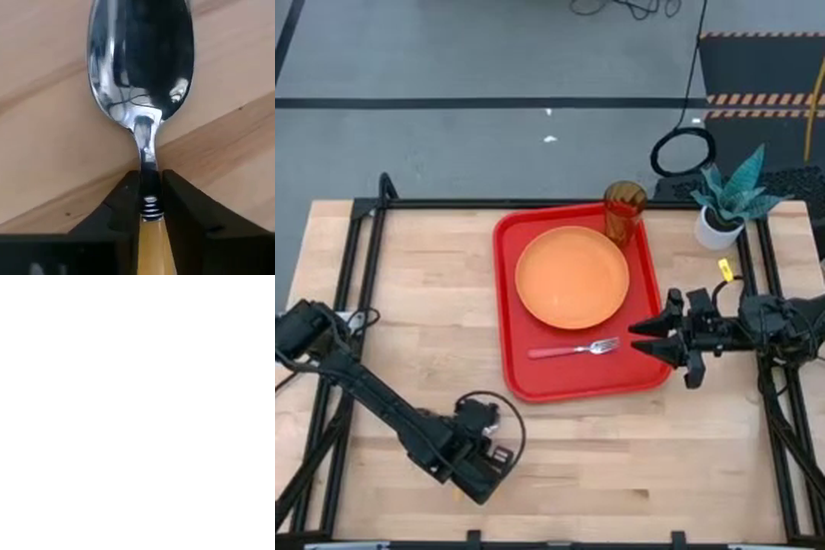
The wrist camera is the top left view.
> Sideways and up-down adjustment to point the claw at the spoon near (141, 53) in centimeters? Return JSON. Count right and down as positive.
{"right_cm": -0.5, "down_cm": -5.4}
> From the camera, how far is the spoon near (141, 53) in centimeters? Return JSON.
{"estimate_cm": 9.0}
